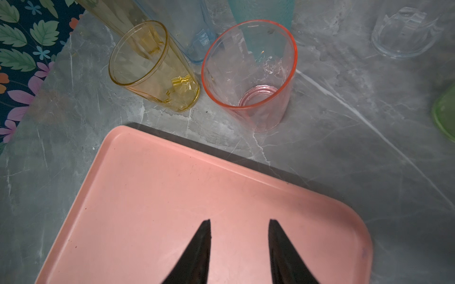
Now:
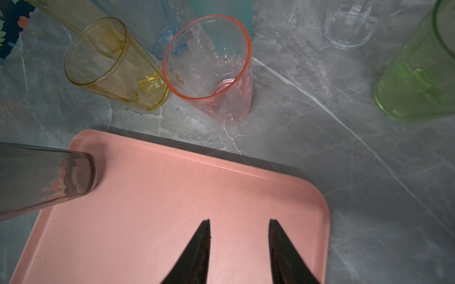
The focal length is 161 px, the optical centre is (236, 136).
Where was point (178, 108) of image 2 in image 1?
[207, 112]
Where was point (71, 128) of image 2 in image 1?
[107, 122]
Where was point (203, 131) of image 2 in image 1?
[231, 137]
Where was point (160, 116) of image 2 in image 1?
[189, 118]
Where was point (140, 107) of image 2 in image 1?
[170, 108]
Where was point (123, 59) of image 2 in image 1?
[162, 61]
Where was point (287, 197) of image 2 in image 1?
[320, 219]
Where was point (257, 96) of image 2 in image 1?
[291, 104]
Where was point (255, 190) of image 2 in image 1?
[284, 206]
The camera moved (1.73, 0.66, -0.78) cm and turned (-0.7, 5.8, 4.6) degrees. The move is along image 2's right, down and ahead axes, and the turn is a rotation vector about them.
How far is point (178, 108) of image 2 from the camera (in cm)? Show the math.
Match in image 1: (207, 112)
Lens distortion: small
With the camera's turn undone = (207, 112) rotated by (0.7, -5.8, -4.6) degrees = (188, 113)
Shift in x = 188 - 178 = 10 px
Pixels from centre = 188 - 236 = -48 px
Depth = (focal length · move right - pixels from centre · move ahead) / shift = (161 · 1.73 - (-48) · (-0.78)) / 10 = (278.53 - 37.44) / 10 = 241.09 / 10 = 24.1 cm
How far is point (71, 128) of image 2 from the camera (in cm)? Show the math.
Match in image 1: (107, 122)
Lens distortion: small
With the camera's turn undone = (107, 122) rotated by (0.7, -5.8, -4.6) degrees = (77, 131)
Shift in x = 77 - 71 = 6 px, too small to triangulate
Estimated depth ≈ 28.3 cm
